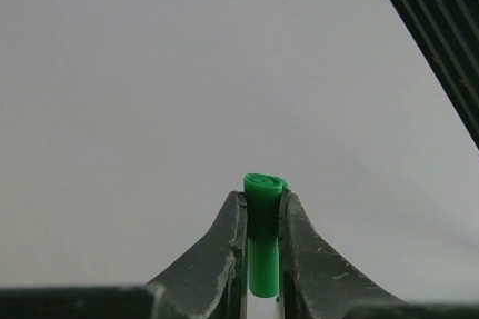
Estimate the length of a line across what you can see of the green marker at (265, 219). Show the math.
Physical size ≈ 3.6 cm
Opposite edges: (265, 175), (265, 297)
Size in the image = 297 - 175 = 122 px
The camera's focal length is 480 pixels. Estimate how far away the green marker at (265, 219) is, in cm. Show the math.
Depth = focal length × physical size / size in the image = 480 × 3.6 / 122 = 14.2 cm
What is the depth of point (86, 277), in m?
0.768
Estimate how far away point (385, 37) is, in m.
0.857
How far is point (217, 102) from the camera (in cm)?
81.0
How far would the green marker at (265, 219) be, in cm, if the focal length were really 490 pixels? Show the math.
Depth = focal length × physical size / size in the image = 490 × 3.6 / 122 = 14.5 cm
